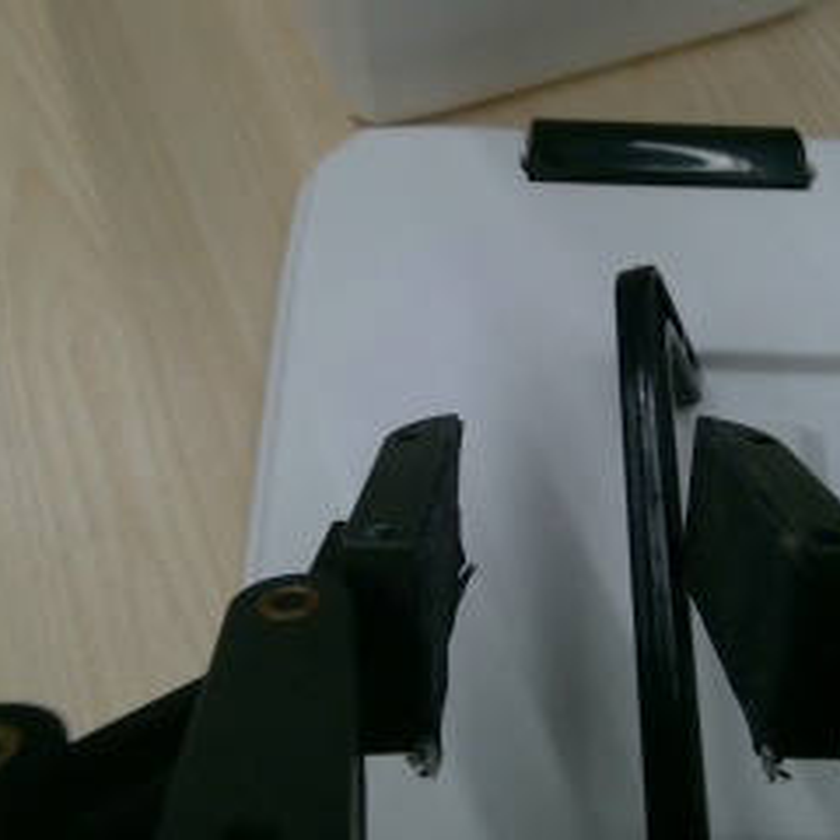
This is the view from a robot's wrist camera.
From the image, estimate how long the black latch really is.
1) 263mm
2) 67mm
3) 133mm

2

Work out how far the black latch is from the camera's viewpoint.
1) 180mm
2) 292mm

1

distance camera the thin black handle
1) 135mm
2) 189mm
3) 69mm
4) 97mm

4

